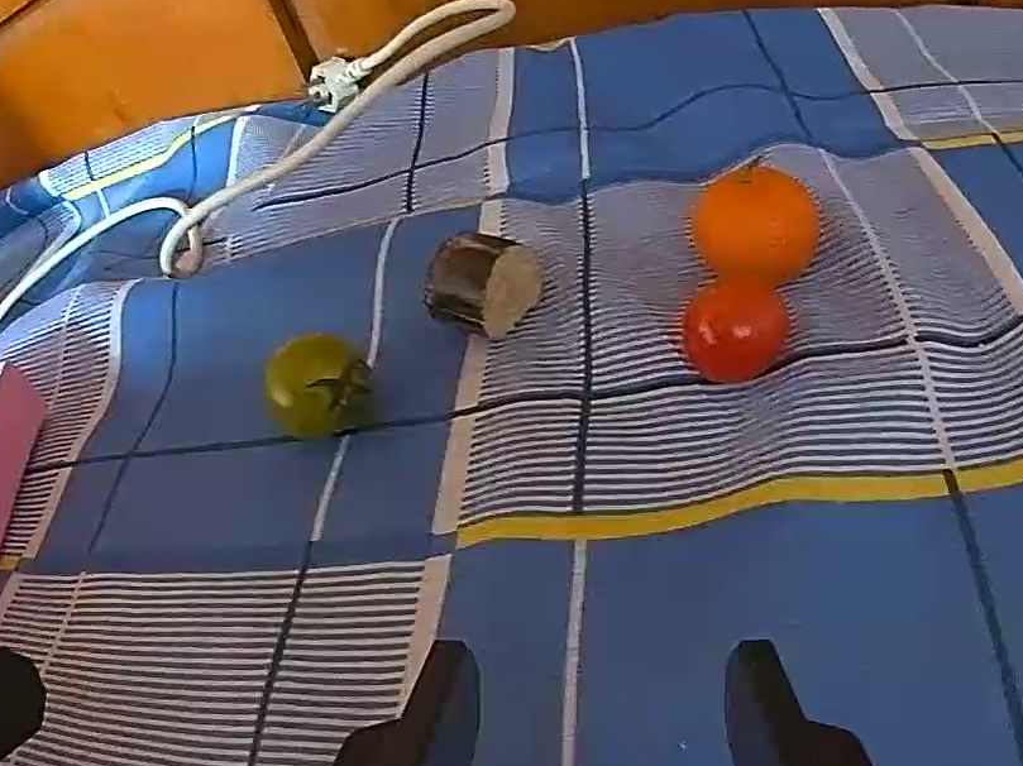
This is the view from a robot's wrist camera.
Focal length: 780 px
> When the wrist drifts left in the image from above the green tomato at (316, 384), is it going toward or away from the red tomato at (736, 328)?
away from
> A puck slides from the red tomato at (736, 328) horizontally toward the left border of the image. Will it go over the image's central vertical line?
yes
